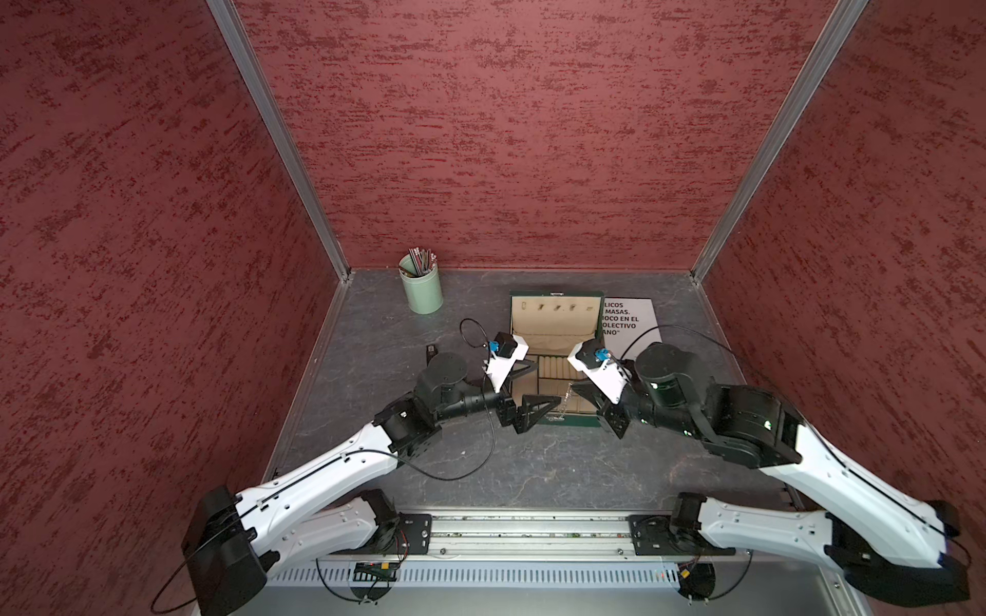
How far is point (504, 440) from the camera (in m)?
0.882
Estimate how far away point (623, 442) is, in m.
0.884
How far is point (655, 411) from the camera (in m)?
0.482
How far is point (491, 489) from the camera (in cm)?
81.4
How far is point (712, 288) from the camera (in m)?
1.208
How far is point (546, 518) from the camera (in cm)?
78.8
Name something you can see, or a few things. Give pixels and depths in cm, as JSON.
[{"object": "mint green pencil cup", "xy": [424, 293], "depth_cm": 105.7}]
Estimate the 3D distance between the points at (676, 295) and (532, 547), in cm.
83.2
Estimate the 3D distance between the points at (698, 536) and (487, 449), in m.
0.444
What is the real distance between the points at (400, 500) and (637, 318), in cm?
75.8
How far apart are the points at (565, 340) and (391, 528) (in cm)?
56.0
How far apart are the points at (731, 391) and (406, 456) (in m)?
0.440
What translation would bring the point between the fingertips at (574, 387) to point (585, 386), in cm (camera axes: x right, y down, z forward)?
0.9, -1.0, -4.2
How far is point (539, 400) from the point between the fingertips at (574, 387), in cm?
7.4
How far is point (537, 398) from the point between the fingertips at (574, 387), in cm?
7.5
